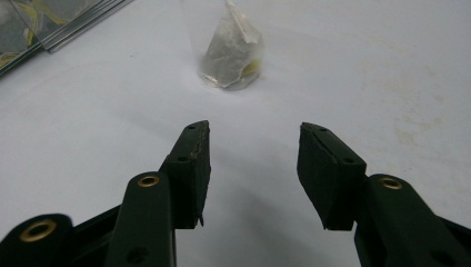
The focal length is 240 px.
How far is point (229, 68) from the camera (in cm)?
16.8
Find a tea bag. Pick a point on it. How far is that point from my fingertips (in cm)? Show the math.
Where the fingertips would meet: at (254, 147), depth ≈ 11.2 cm
Tea bag: at (231, 62), depth ≈ 16.6 cm
Ahead = object depth - fingertip depth = 16.6 - 11.2 = 5.4 cm
Right of the fingertips ≈ -1.1 cm
Down from the fingertips ≈ -5.5 cm
Distance = √(ahead² + right² + down²) = √(5.4² + (-1.1)² + (-5.5)²) = 7.8 cm
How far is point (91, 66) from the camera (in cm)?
19.3
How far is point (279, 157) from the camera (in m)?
0.146
